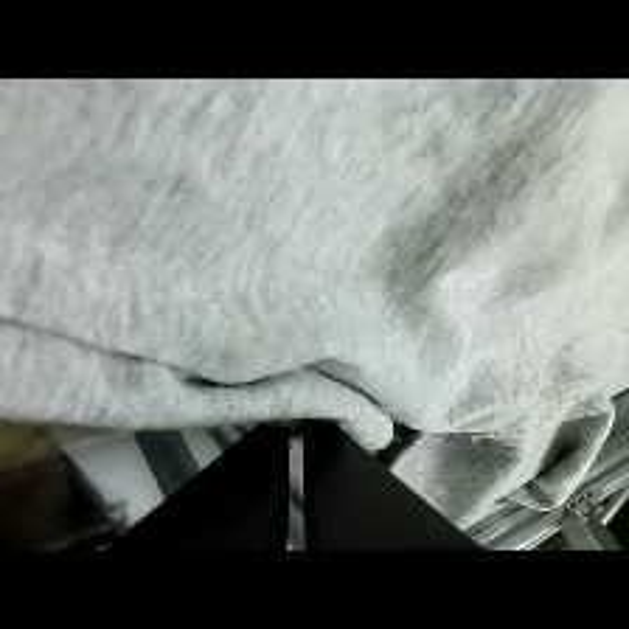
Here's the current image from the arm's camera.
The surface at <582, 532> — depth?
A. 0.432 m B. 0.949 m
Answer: A.
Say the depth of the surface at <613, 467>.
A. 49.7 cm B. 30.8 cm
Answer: A.
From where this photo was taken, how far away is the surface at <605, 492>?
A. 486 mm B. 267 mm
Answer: A.
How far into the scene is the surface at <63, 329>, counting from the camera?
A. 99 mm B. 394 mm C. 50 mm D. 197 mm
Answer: A.
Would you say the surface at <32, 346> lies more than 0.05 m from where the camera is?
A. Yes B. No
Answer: A.
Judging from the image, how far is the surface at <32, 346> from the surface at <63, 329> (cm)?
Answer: 0.5 cm
